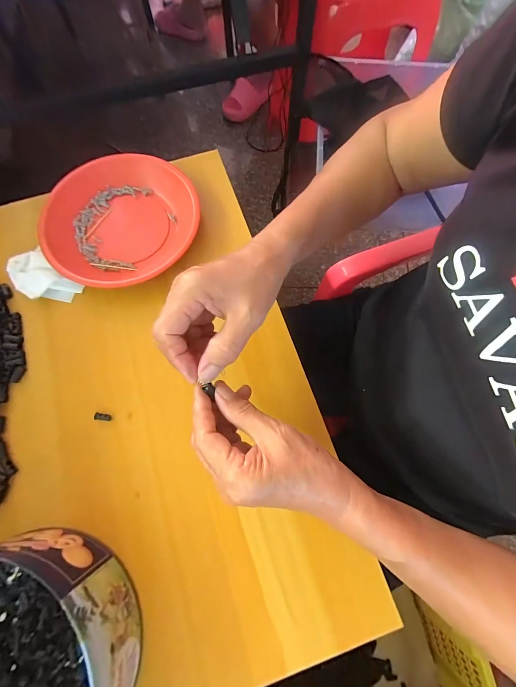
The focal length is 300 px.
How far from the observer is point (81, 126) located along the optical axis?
104.3 centimetres

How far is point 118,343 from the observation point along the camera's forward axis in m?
0.334

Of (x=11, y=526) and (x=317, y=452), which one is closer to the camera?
(x=317, y=452)

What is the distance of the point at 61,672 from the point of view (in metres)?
0.251

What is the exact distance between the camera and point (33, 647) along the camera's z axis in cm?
24.6

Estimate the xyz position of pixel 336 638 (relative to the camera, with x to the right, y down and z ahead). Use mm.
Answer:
(70, 264, 267)

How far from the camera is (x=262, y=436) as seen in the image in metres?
0.221

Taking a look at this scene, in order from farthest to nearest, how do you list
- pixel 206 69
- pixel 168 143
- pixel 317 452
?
pixel 168 143
pixel 206 69
pixel 317 452

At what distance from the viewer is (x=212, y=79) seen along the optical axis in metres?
0.602

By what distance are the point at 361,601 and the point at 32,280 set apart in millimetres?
495

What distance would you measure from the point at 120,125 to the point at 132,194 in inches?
35.92

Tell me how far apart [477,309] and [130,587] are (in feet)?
1.185

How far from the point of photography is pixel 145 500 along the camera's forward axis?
0.294 metres

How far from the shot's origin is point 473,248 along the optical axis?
179 millimetres

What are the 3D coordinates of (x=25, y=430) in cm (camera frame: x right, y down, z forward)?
(-25.0, 9.4, 32.0)

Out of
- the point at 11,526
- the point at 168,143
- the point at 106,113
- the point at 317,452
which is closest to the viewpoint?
the point at 317,452

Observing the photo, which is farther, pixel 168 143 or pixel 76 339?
pixel 168 143

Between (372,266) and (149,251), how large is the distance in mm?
312

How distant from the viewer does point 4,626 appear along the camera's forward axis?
261mm

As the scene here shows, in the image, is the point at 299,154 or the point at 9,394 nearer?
the point at 9,394

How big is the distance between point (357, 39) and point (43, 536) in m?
1.118

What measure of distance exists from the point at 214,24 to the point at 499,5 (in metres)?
1.126

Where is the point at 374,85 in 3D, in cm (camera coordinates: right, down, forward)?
(20.6, -45.4, 52.5)
